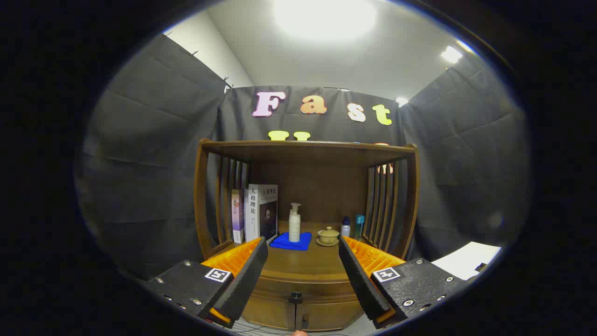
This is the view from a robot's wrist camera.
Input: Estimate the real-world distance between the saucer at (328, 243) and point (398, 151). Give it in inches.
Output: 16.8 inches.
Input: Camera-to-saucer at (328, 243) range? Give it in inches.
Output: 19.9 inches.
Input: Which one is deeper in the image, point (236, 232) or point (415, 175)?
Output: Point (236, 232).
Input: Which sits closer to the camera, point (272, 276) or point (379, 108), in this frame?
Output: Point (272, 276).
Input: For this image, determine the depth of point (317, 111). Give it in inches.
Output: 46.9 inches.
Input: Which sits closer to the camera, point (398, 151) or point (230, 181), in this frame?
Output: Point (398, 151).
